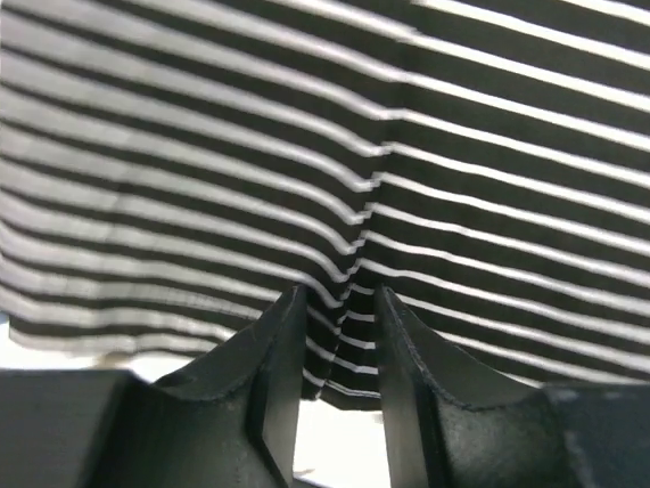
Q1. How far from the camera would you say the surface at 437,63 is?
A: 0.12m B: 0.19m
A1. A

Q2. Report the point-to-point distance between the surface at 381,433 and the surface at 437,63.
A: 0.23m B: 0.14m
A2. B

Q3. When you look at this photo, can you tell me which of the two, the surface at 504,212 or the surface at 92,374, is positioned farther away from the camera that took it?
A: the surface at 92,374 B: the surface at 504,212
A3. B

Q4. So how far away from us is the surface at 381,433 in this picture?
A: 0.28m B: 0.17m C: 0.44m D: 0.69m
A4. B

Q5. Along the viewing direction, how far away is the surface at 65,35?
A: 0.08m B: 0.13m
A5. B

